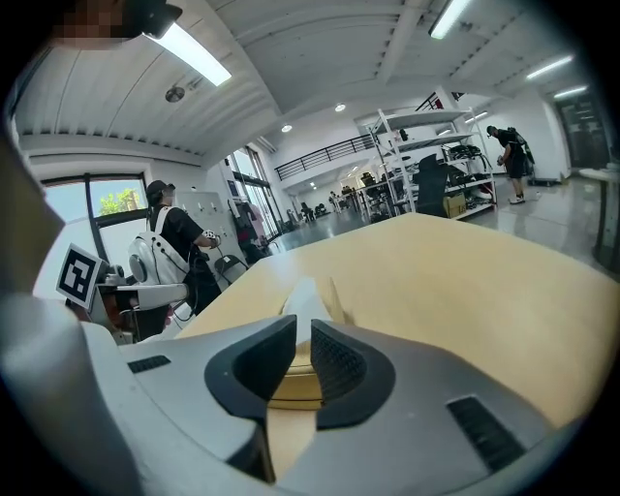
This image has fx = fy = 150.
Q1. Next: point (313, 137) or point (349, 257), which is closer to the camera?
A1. Point (349, 257)

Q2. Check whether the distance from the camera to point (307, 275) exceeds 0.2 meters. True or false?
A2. True

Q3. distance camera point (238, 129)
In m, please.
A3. 2.05 meters

